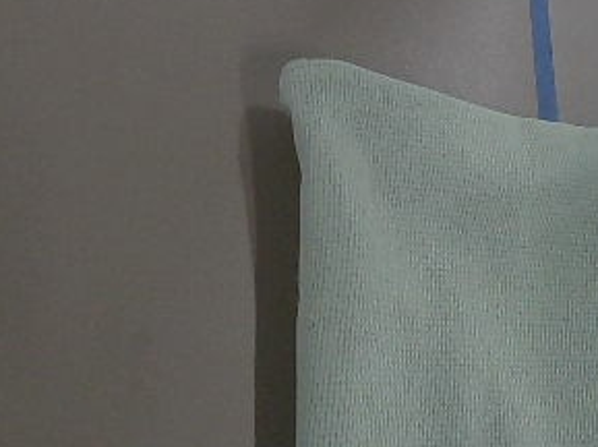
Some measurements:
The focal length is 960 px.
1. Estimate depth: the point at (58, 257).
35.0 centimetres.
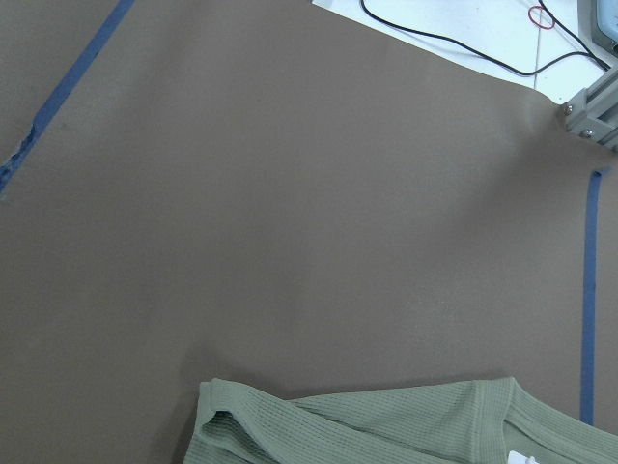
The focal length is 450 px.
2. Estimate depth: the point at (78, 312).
24.8 centimetres.
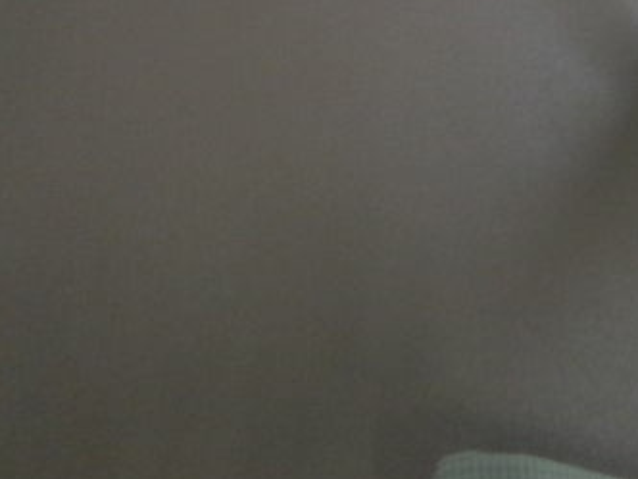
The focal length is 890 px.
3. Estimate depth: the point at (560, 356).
24.9 centimetres.
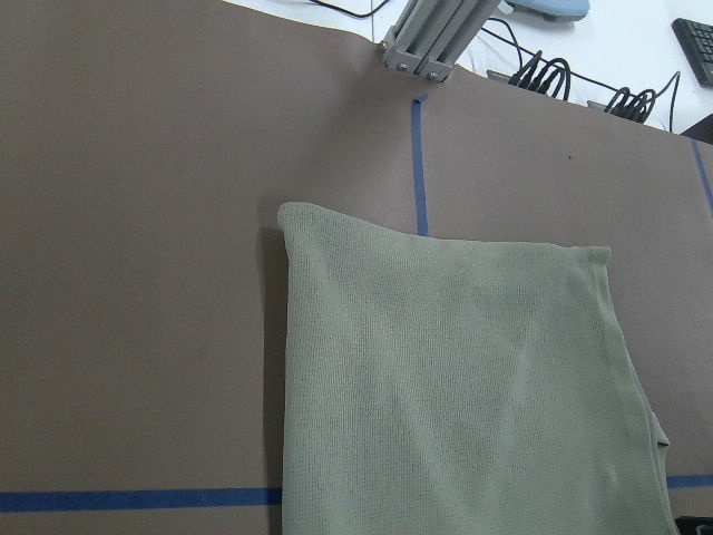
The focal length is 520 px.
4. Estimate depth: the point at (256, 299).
36.9 centimetres.
